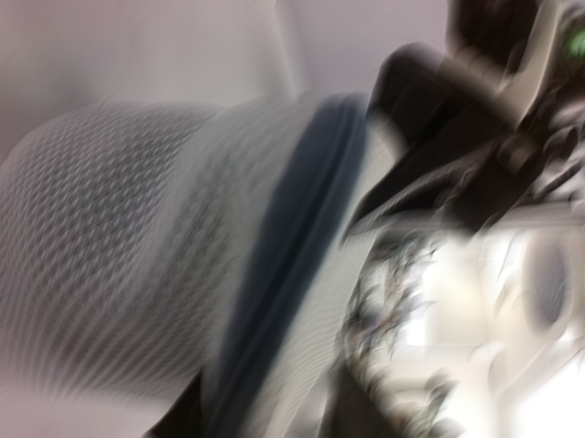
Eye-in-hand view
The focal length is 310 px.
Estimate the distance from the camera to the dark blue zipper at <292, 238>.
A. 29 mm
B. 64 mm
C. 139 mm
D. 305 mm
B
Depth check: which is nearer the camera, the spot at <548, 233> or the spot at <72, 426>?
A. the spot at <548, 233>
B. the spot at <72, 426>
B
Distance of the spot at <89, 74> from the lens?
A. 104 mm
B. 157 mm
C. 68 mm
B
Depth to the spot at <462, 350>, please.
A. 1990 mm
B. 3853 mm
B
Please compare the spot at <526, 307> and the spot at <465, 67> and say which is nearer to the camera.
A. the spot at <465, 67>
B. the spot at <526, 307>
A
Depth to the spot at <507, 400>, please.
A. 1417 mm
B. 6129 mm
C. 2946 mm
C
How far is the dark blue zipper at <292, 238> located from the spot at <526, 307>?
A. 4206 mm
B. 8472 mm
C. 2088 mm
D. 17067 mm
A
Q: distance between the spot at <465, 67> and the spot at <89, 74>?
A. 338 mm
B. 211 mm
B
